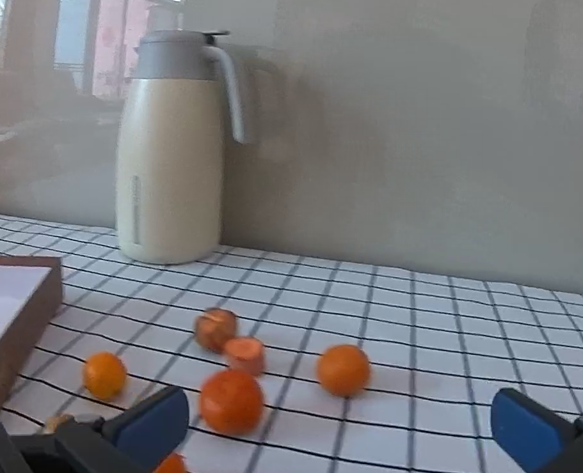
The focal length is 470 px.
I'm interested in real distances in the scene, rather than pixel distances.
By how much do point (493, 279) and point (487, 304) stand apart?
3.55 inches

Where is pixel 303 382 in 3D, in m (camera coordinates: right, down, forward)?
(0.008, 0.110, 0.349)

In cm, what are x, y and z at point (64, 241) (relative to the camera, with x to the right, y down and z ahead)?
(-31.4, 0.2, 61.0)

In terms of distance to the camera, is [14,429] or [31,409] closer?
[14,429]

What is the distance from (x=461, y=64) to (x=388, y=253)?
260 mm

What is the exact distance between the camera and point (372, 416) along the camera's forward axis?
1.022 ft

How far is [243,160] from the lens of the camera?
2.040 feet

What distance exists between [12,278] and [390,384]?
377 mm

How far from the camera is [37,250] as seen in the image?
22.43 inches

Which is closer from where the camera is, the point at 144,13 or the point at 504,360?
the point at 504,360

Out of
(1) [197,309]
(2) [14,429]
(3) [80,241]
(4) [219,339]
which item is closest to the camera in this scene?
(2) [14,429]

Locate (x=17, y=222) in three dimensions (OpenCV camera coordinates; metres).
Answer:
(-0.442, -0.032, 0.679)

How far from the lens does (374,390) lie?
0.343m

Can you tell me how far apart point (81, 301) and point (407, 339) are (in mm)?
323

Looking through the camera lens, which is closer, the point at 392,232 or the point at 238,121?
the point at 238,121

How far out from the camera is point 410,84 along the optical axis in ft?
1.808

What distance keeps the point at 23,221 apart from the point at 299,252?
1.476 feet

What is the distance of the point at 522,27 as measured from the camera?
0.499m

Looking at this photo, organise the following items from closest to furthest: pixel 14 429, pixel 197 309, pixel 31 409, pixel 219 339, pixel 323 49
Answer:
pixel 14 429 → pixel 31 409 → pixel 219 339 → pixel 197 309 → pixel 323 49

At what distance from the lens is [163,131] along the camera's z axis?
514 mm

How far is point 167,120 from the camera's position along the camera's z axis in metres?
0.512

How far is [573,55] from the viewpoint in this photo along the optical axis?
1.609 ft

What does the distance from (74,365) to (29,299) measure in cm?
6.6
